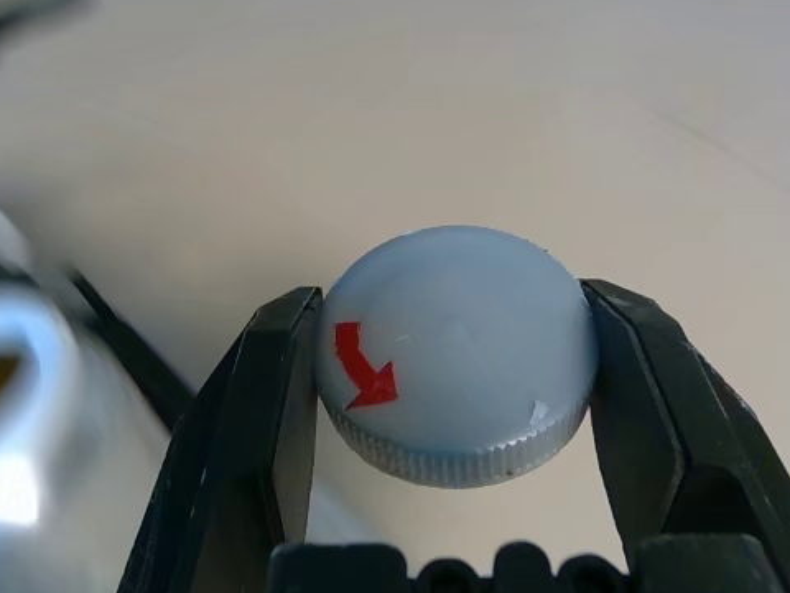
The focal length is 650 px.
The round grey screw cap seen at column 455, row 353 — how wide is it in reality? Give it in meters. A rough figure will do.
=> Approximately 0.05 meters.
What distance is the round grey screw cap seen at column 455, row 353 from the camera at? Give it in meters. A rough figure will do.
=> Approximately 0.11 meters.
